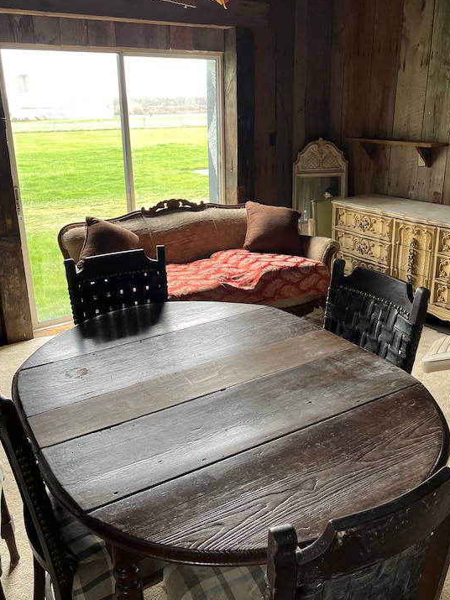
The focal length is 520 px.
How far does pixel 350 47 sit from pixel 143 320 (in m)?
3.64

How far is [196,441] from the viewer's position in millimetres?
1350

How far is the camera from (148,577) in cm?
139

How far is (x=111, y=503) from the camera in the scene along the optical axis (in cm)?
114

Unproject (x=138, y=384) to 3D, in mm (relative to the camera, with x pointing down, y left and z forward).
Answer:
(266, 271, 1636)

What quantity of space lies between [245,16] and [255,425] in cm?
380

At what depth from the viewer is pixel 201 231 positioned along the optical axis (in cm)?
396

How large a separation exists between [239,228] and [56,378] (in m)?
2.65

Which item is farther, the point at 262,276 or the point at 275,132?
the point at 275,132

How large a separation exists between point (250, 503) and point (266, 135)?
157 inches

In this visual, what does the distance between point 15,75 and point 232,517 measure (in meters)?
3.52

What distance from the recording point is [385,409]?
4.82 feet

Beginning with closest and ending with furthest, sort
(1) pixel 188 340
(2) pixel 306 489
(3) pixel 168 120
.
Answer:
(2) pixel 306 489
(1) pixel 188 340
(3) pixel 168 120

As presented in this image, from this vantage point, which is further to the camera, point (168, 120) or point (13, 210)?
point (168, 120)

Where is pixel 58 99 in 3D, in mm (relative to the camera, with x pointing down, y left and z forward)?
(-1487, 1235, 3761)

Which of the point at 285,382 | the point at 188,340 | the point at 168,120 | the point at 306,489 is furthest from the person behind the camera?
the point at 168,120

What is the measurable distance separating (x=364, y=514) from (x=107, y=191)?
373 centimetres

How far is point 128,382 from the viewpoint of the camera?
165 centimetres

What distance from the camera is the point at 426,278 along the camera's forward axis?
3.76 meters

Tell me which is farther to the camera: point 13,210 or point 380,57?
point 380,57

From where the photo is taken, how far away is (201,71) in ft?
14.4

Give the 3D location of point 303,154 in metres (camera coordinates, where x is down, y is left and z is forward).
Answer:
(-1.34, -0.72, 4.75)

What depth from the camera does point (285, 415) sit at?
1.46m
